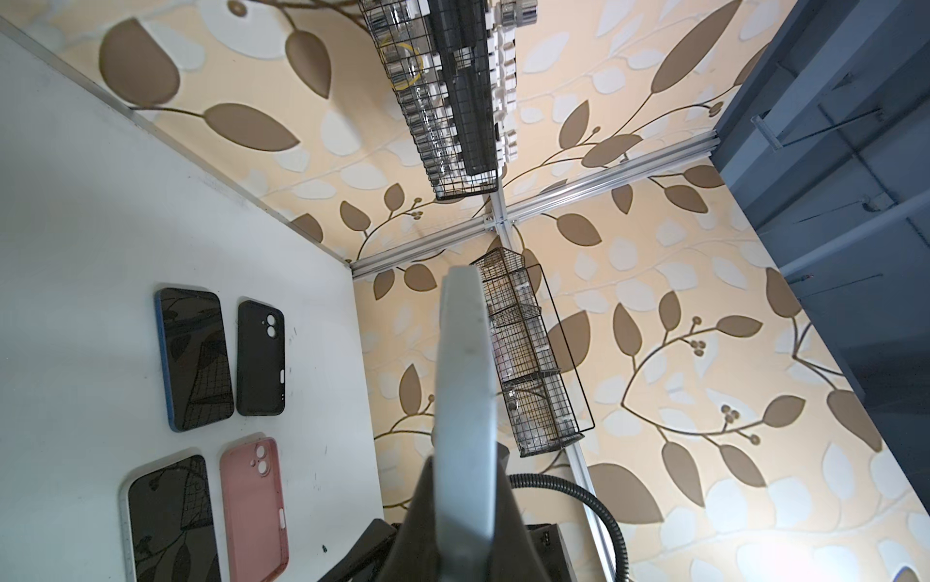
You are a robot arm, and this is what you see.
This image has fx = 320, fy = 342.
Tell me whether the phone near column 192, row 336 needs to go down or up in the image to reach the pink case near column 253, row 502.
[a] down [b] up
a
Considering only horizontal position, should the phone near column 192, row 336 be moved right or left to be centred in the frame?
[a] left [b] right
b
